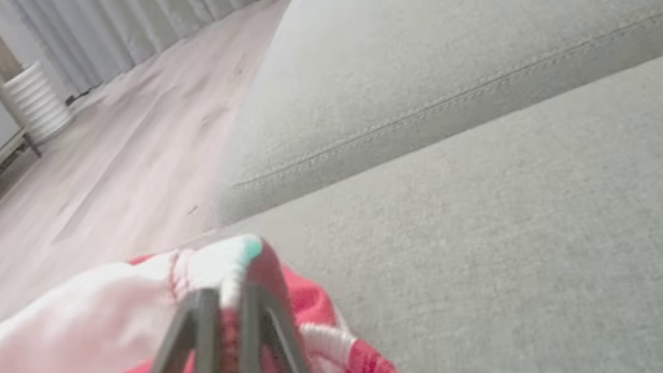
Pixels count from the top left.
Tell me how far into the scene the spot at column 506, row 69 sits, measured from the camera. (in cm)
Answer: The depth is 53.1 cm.
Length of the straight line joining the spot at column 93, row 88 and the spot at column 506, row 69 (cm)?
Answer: About 386.3 cm apart.
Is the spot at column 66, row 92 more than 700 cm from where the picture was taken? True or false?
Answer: False.
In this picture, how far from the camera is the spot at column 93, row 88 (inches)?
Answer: About 156.8 in.
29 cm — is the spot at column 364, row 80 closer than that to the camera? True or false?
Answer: False.
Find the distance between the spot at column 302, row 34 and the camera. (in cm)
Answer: 82.1 cm, roughly.
